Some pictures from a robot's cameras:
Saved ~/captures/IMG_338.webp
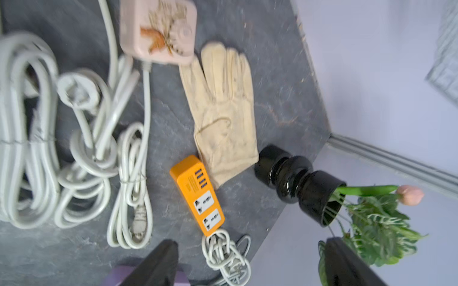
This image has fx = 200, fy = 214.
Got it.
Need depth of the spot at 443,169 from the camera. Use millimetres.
525 mm.
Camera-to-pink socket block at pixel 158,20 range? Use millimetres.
187 mm.
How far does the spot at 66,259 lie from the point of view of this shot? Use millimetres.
301 mm.
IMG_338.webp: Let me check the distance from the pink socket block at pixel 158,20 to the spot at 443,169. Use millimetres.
774 mm.
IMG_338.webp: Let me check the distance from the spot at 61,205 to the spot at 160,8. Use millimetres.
230 mm.
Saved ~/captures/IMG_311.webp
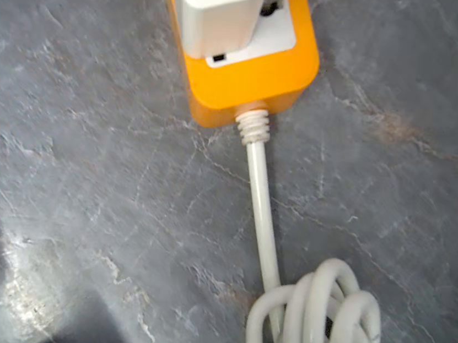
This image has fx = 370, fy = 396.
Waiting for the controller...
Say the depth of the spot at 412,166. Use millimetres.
178 mm.
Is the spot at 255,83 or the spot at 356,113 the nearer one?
The spot at 255,83.
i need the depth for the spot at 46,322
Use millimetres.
149 mm.
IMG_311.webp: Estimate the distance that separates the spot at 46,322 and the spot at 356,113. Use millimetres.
163 mm.
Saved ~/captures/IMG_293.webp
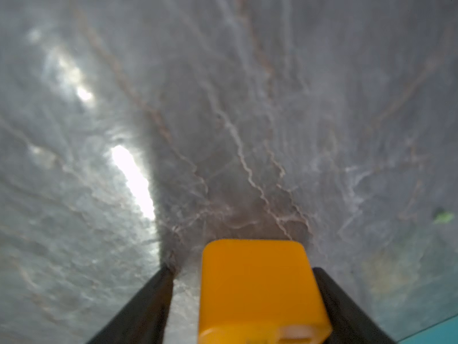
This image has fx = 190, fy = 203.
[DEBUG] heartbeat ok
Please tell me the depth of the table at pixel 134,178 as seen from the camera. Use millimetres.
68 mm.
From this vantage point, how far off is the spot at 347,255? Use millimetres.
101 mm.
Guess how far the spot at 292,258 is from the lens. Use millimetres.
79 mm.
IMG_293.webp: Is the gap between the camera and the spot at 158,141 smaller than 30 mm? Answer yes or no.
No.
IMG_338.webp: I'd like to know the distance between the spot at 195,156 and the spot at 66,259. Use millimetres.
213 mm.
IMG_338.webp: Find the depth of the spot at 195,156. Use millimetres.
359 mm.
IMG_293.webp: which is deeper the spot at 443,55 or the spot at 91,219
The spot at 91,219.
